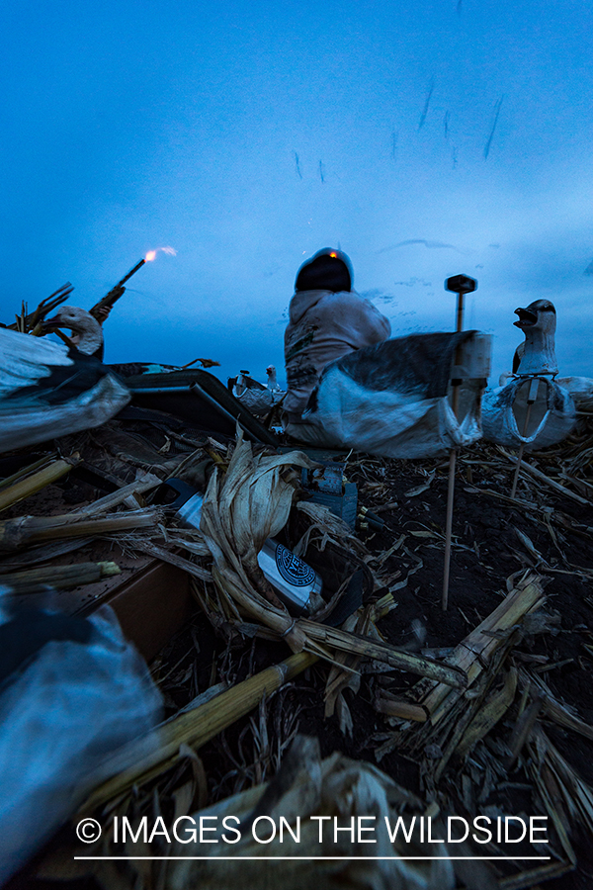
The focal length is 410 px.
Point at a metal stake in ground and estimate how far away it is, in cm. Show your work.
Pixel: (455, 382)
Edge pixels: (443, 610), (461, 275)
Size in pixels = √((461 - 443)² + (610 - 275)²) = 335 px
Actual size ≈ 66.5 cm
Distance from the camera = focal length · actual size / size in pixels = 410 · 66.5 / 335 = 81.4 cm
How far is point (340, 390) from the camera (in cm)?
97.2
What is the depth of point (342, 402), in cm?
97.2
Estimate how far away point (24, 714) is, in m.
0.444
